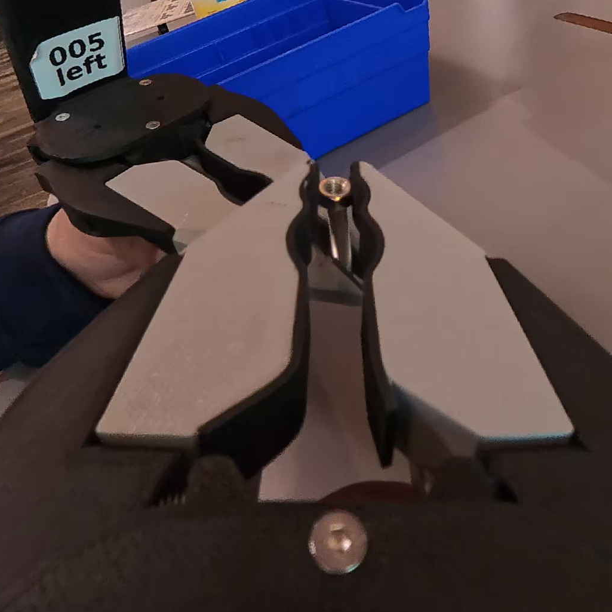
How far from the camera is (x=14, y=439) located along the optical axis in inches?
2.77

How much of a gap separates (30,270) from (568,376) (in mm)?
305

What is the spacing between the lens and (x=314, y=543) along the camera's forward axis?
0.185ft

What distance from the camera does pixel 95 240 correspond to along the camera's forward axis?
0.243 meters

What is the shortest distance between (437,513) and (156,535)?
0.030 m

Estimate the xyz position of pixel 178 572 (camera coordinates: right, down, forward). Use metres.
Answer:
(-0.012, 0.025, 0.055)

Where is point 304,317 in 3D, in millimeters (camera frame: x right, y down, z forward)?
(0, 1, 84)

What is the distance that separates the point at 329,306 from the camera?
29.5 centimetres

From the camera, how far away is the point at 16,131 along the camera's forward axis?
126.12 inches

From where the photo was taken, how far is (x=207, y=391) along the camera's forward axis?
2.92 inches

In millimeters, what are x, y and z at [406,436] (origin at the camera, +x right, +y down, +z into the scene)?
(15, 18, 76)

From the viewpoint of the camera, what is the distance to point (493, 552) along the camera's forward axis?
5.4cm

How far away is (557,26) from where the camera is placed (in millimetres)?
447

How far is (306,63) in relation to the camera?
335 millimetres
